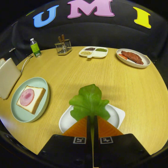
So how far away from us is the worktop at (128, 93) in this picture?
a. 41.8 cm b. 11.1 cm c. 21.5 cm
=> c
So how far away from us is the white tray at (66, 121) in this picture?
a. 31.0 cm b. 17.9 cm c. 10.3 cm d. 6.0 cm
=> b
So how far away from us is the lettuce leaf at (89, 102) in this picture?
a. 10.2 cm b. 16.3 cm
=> b
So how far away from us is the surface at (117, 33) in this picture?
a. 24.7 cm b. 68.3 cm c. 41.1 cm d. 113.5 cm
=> c
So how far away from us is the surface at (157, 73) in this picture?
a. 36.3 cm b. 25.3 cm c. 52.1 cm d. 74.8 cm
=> b
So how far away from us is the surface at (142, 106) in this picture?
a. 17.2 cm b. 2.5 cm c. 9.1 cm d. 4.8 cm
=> a
